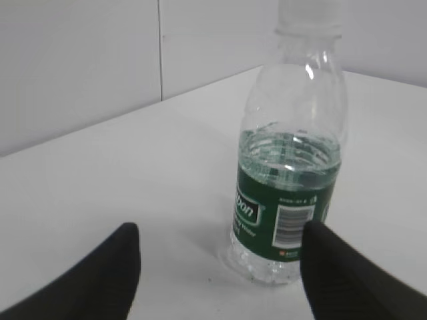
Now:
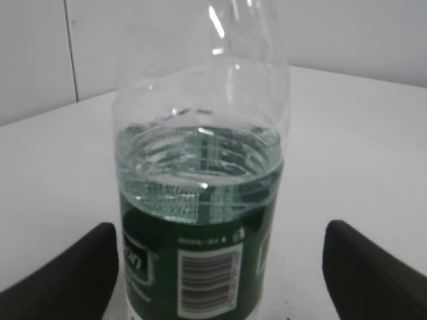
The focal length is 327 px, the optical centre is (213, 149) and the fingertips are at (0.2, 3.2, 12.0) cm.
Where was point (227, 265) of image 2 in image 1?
[305, 217]
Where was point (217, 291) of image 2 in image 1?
[296, 232]
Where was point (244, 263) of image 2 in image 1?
[314, 217]
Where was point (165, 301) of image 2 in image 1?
[265, 236]
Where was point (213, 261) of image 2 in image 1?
[297, 213]
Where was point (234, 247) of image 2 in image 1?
[310, 206]
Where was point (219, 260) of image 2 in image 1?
[300, 213]
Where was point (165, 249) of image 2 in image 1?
[270, 204]
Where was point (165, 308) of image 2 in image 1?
[264, 240]
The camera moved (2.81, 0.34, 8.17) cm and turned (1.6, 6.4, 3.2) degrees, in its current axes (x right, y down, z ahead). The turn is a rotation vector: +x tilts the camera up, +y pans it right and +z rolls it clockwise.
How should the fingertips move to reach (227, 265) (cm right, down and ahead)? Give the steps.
In image 1: (305, 217)
Lens distortion: small
With the camera's turn undone = (305, 217) rotated by (-1.6, -6.4, -3.2) degrees = (271, 221)
Shift in x = 271 - 227 = 44 px
Pixels from centre = 271 - 213 = 58 px
Depth = (focal length × move right - pixels from centre × move ahead) / shift = (327 × 2.81 - 58 × 8.17) / 44 = (918.87 - 473.86) / 44 = 445.01 / 44 = 10.1 cm
Right of the camera = (x - centre x) × depth / focal length = (227 - 213) × 10.1 / 327 = 0.4 cm
Down from the camera = (y - centre y) × depth / focal length = (265 - 149) × 10.1 / 327 = 3.6 cm
From the fingertips = (right, down, depth) - fingertips = (0.4, 3.6, 10.1) - (0.2, 3.2, 12.0) = (0.2, 0.4, -1.9) cm
Would closing now pinch that exact spot? yes
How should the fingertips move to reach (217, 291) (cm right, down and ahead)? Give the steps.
In image 1: (296, 232)
Lens distortion: small
With the camera's turn undone = (296, 232) rotated by (-1.6, -6.4, -3.2) degrees = (263, 236)
Shift in y = 236 - 291 = -55 px
Pixels from centre = 236 - 149 = 87 px
Depth = (focal length × move down - pixels from centre × move ahead) / shift = (327 × 0.34 - 87 × 8.17) / (-55) = (111.18 - 710.79) / (-55) = -599.61 / (-55) = 10.9 cm
Right of the camera = (x - centre x) × depth / focal length = (217 - 213) × 10.9 / 327 = 0.1 cm
Down from the camera = (y - centre y) × depth / focal length = (291 - 149) × 10.9 / 327 = 4.7 cm
From the fingertips = (right, down, depth) - fingertips = (0.1, 4.7, 10.9) - (0.2, 3.2, 12.0) = (-0.1, 1.5, -1.1) cm
Would closing now pinch that exact spot? maybe
